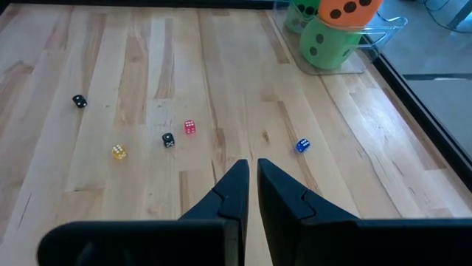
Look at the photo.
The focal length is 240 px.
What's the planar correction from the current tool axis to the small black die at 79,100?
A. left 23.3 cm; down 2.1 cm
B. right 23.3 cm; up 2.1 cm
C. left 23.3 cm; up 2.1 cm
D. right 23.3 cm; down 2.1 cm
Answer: A. left 23.3 cm; down 2.1 cm
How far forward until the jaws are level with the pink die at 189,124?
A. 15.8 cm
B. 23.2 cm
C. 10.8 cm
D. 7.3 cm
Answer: B. 23.2 cm
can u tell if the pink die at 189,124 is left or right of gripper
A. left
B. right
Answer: A. left
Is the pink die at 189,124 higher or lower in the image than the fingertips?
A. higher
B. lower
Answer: A. higher
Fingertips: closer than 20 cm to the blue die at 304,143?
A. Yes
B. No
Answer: B. No
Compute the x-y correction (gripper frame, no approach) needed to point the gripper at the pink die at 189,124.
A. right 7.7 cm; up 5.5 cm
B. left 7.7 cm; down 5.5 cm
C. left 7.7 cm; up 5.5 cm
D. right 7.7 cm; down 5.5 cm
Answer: B. left 7.7 cm; down 5.5 cm
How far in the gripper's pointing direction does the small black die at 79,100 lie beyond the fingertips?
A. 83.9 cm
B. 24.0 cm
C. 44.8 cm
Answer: B. 24.0 cm
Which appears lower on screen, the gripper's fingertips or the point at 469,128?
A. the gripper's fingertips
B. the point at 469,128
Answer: A. the gripper's fingertips
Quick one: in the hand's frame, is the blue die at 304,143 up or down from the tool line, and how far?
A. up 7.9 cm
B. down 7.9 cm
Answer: B. down 7.9 cm
